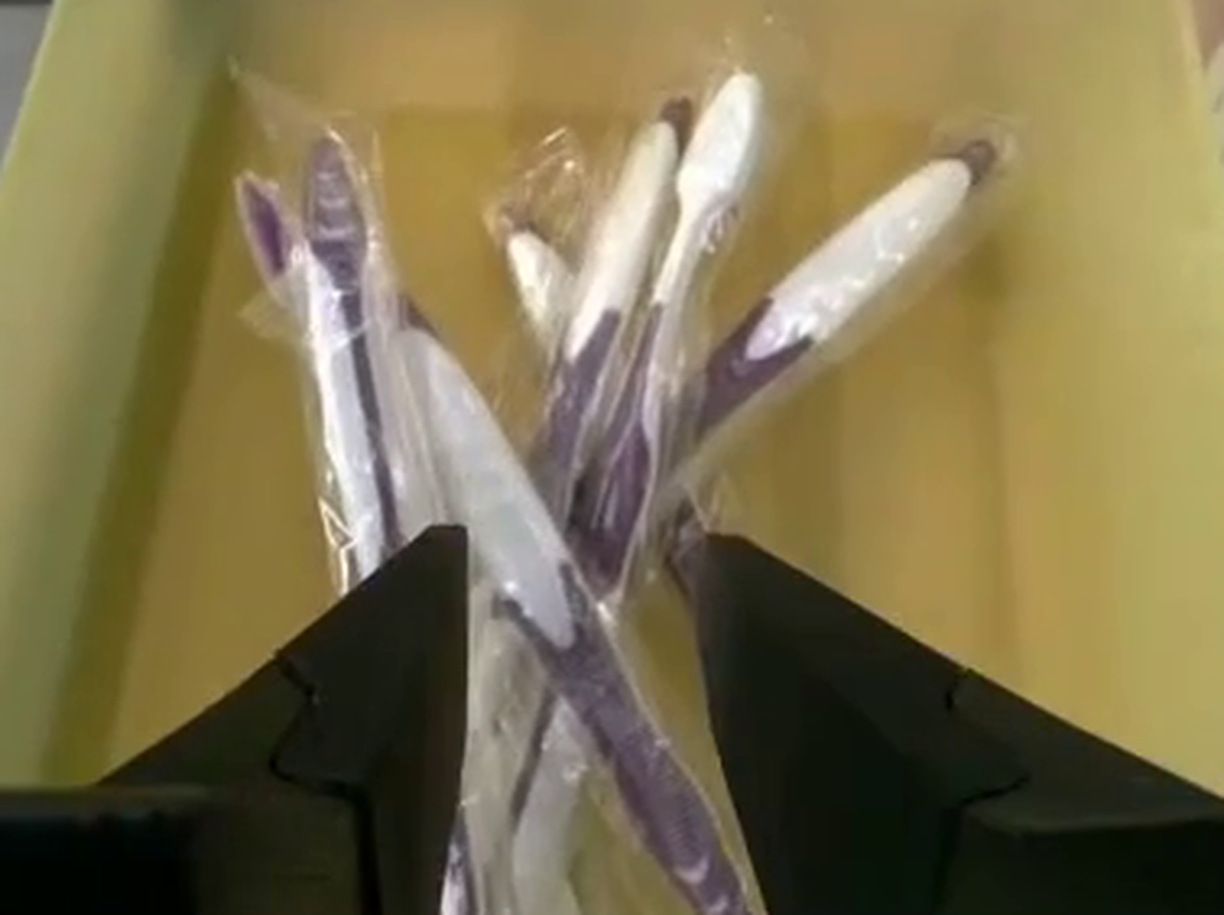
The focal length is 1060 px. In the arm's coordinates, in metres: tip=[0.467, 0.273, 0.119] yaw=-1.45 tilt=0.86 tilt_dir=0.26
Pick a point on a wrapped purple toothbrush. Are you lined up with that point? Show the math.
Wrapped purple toothbrush: at (553, 585)
Spot straight below the gripper: (627, 722)
Error right in the image: about -0.010 m
Error up in the image: about 0.019 m
Image right, in the arm's axes = (cos(yaw), sin(yaw)) = (cos(-1.45), sin(-1.45)) = (0.121, -0.993)
Image up, in the arm's axes = (-sin(yaw), cos(yaw)) = (0.993, 0.121)
Move = error right * image right + error up * image up = -0.010 * (0.121, -0.993) + 0.019 * (0.993, 0.121) = (0.018, 0.012) m
New position = tip + move = (0.467, 0.273) + (0.018, 0.012) = (0.485, 0.285) m
Distance to move = sqrt(0.018^2 + 0.012^2) = 0.022 m
Lined up (within 0.02 m)? 0.022 >= 0.02, so no
